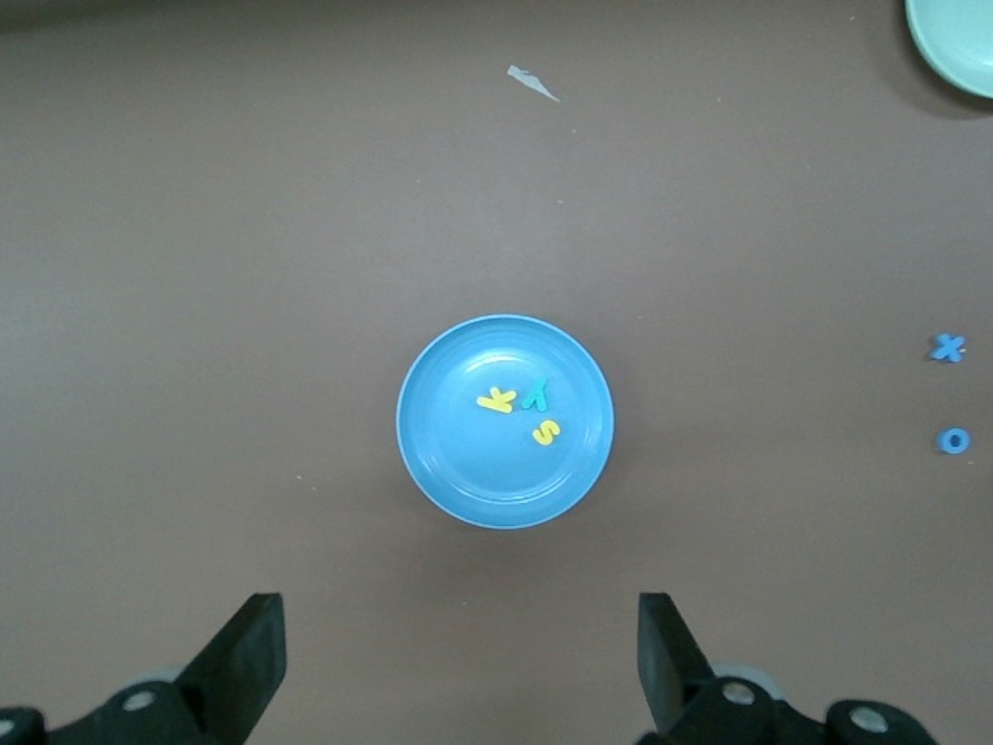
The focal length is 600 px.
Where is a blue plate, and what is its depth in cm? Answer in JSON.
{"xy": [505, 410], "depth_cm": 56.2}
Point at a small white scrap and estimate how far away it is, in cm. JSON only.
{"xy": [522, 76], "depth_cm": 54.7}
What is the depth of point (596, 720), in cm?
59.3
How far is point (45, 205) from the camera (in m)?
0.562
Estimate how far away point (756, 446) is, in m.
0.571
